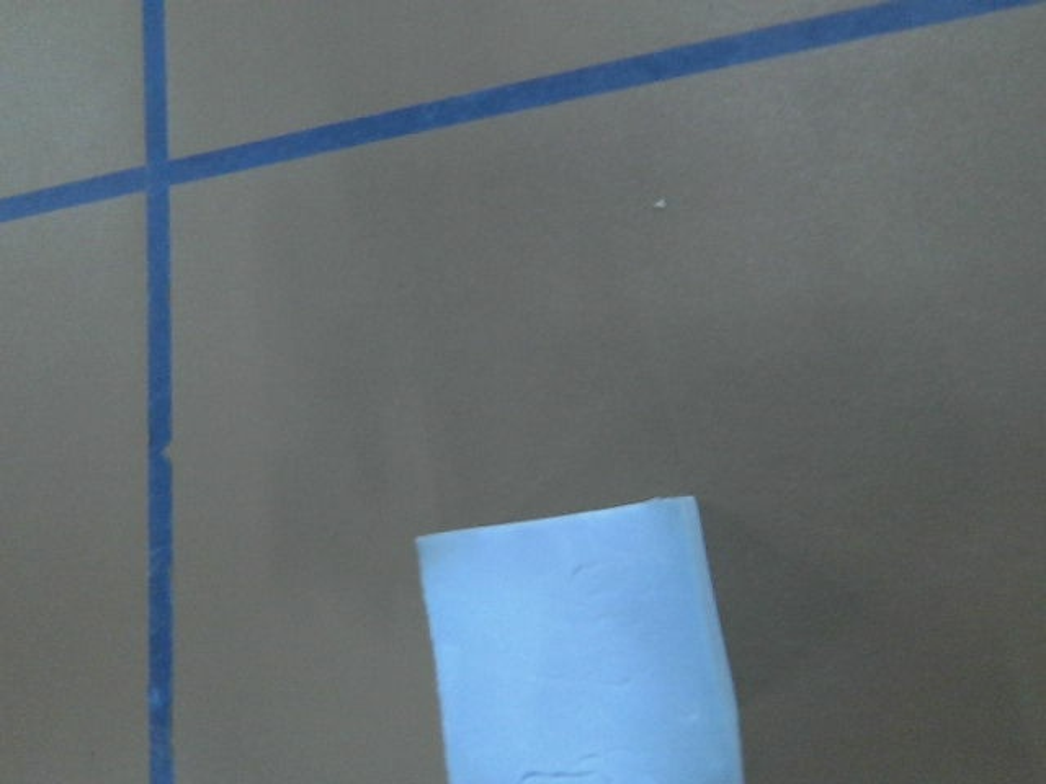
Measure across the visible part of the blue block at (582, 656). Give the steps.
Physical size ≈ 6.3 cm
Edges: (438, 676), (721, 638)
Size in pixels = √((721 − 438)² + (676 − 638)²) = 286 px
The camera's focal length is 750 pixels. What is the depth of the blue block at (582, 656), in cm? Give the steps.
Depth = focal length × physical size / size in pixels = 750 × 6.3 / 286 = 16.5 cm
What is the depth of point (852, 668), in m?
0.198
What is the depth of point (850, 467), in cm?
20.5
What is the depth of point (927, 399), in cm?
20.2
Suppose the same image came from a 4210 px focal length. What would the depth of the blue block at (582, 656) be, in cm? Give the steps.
Depth = focal length × physical size / size in pixels = 4210 × 6.3 / 286 = 92.7 cm
